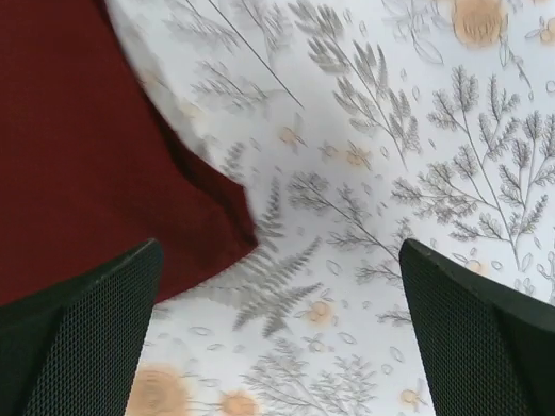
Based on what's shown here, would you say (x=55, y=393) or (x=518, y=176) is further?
(x=518, y=176)

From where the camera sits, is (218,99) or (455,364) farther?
(218,99)

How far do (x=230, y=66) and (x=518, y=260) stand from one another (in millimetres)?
202

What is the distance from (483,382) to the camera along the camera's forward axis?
8.8 cm

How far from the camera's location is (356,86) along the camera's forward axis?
23.4 centimetres

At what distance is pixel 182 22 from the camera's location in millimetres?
235

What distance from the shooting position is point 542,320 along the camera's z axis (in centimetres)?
7.7

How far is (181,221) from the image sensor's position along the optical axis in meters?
0.24

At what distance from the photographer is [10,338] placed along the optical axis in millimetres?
69

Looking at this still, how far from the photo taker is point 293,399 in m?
0.27

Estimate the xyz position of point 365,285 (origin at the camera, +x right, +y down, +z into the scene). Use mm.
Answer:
(53, 46, 251)

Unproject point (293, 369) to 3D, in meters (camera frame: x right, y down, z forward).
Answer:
(0.010, 0.100, 0.262)

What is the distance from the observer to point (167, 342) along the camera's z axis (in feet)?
0.87

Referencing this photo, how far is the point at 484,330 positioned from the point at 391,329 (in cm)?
17.6

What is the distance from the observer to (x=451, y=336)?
0.10m

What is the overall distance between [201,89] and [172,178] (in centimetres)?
5.4

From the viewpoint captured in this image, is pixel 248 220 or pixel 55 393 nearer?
pixel 55 393

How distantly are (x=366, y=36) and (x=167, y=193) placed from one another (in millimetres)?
142

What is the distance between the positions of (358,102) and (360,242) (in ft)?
0.27

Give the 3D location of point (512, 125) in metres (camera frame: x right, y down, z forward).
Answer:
(0.133, -0.047, 0.231)
